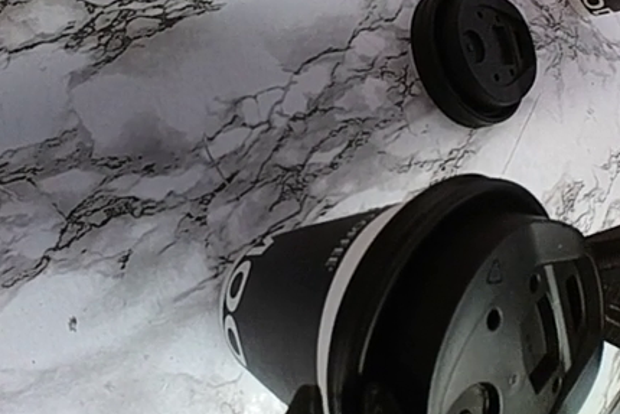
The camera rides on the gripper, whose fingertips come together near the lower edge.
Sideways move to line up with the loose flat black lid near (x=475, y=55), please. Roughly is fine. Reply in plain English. 0.08 m to the right, more or less.
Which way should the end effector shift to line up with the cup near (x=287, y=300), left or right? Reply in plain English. Left for the cup near (x=287, y=300).
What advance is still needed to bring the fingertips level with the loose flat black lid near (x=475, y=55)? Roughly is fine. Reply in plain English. Around 0.20 m forward.
